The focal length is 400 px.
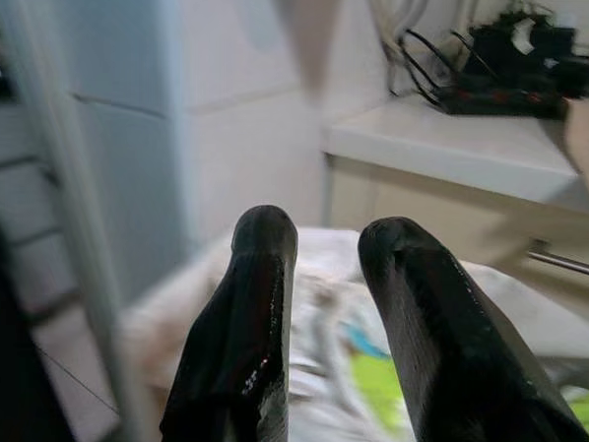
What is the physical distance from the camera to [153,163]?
0.32 metres

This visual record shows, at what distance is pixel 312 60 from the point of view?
398 millimetres

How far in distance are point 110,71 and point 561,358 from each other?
406 millimetres

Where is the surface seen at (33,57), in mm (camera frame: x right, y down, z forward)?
(-220, -138, 333)

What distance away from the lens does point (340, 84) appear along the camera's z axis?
0.46 meters

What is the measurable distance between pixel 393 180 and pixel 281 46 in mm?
197

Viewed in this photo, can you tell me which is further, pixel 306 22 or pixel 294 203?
pixel 294 203

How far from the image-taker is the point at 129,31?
0.27 meters

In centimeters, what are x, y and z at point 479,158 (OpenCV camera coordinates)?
(18.6, -6.2, 39.4)

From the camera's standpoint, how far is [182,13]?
0.26 meters

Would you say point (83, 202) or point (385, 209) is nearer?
point (83, 202)

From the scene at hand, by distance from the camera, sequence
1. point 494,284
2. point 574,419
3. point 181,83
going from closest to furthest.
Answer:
point 574,419
point 181,83
point 494,284

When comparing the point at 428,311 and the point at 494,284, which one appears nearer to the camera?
the point at 428,311

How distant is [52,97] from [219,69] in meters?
0.16

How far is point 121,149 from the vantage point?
0.34 m

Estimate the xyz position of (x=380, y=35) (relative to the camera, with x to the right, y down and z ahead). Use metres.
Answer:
(0.112, -0.241, 0.507)

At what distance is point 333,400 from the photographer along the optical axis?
25.7 cm

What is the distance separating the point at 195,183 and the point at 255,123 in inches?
3.19

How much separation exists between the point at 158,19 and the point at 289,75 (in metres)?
0.14

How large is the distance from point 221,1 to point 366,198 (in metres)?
0.28

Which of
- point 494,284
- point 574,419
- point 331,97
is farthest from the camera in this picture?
point 331,97

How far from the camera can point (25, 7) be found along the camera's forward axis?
310 millimetres

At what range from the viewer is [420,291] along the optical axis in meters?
0.07
